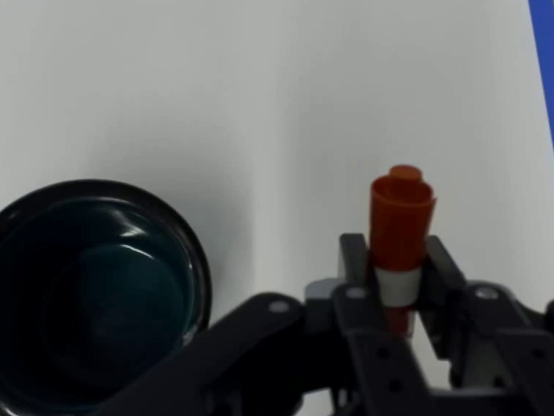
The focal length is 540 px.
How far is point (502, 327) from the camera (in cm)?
11.1
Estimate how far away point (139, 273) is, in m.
0.31
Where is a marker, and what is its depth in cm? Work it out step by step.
Position in the image: (401, 226)
Endpoints: (370, 248), (425, 251)
Apparent span = sqrt((425 - 370)**2 + (251 - 248)**2) = 55 px
Physical span ~ 1.6 cm
Distance from the camera = focal length * physical span / apparent span = 540 * 1.6 / 55 = 15.7 cm
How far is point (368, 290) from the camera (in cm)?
12.7
